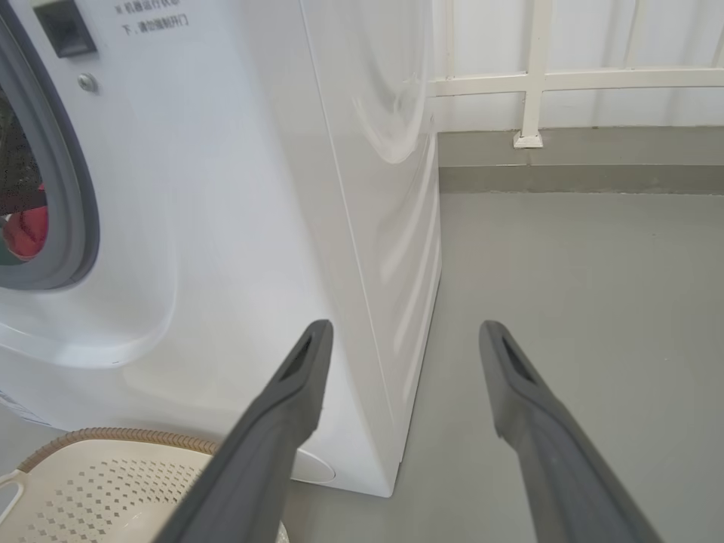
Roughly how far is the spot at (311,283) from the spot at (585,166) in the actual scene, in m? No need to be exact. My estimate is 0.82 m.
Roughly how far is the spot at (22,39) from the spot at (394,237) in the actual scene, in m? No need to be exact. My estimate is 0.25 m.
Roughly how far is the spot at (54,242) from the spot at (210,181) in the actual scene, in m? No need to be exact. My estimate is 0.17 m.
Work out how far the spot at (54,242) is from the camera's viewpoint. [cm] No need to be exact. I'd estimate 26 cm.
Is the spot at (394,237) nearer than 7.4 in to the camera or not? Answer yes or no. No.
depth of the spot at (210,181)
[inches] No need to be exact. 7 in or so.
